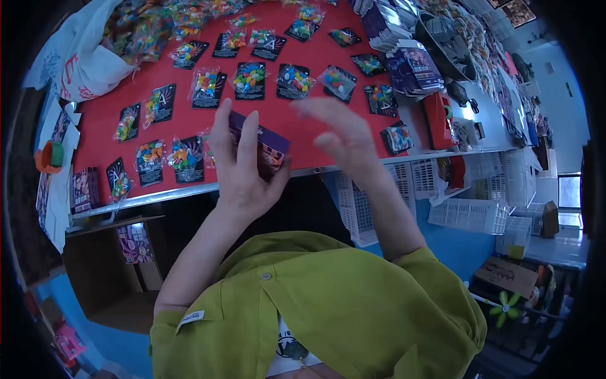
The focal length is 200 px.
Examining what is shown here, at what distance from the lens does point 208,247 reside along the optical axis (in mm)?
236

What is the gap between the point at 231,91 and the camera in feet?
1.083

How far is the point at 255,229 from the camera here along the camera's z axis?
1.219 ft

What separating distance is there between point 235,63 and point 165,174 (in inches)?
10.57

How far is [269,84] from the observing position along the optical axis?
0.346 meters

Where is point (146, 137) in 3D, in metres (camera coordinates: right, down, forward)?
(-0.312, -0.105, 0.295)

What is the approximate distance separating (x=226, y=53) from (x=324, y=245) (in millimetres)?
451

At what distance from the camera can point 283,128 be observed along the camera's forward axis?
35.4cm

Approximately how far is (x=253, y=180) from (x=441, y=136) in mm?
482

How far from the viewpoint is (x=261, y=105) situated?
34.7 cm

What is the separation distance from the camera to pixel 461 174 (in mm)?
876

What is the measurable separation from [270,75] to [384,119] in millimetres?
269

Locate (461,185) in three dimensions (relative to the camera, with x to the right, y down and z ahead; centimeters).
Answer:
(99.1, -2.6, 88.5)

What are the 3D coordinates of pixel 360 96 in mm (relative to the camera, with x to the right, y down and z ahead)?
(138, -211, 387)

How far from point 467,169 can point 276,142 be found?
125.7cm

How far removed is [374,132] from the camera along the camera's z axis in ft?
1.291

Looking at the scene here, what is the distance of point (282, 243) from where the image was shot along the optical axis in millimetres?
339
